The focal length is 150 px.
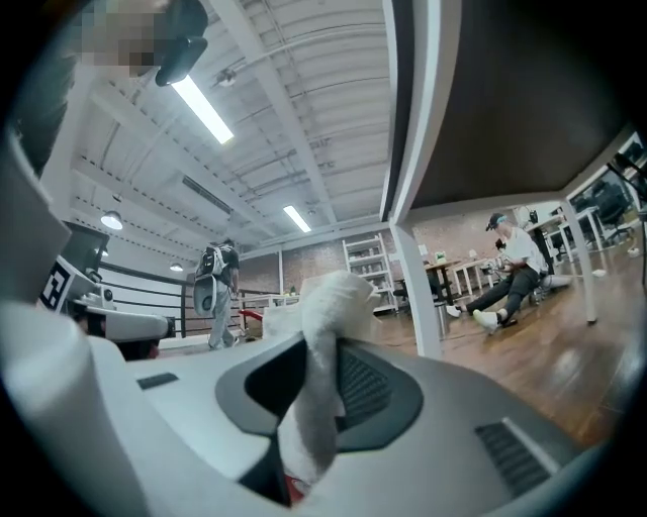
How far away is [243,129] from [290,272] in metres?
3.804

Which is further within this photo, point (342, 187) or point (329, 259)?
point (329, 259)

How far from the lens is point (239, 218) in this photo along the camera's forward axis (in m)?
3.817

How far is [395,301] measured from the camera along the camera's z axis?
3.186 metres

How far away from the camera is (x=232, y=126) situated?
1.623 m

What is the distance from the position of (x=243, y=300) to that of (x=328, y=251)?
2.697 m

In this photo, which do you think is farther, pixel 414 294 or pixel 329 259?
pixel 329 259

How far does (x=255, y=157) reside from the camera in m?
2.241

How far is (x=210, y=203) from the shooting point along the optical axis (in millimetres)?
2658

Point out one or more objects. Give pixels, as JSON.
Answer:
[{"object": "cloth", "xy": [321, 375]}]

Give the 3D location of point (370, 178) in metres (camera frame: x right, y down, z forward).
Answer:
(1.033, -1.760, 3.131)

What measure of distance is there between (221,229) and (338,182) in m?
3.717

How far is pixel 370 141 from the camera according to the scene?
2.250 metres

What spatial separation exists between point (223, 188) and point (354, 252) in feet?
11.798

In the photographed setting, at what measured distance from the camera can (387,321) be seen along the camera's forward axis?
238.9 cm

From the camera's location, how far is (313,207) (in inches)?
155.06

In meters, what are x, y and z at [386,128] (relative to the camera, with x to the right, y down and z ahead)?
(1.036, -2.133, 1.997)

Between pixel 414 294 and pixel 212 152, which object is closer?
pixel 414 294
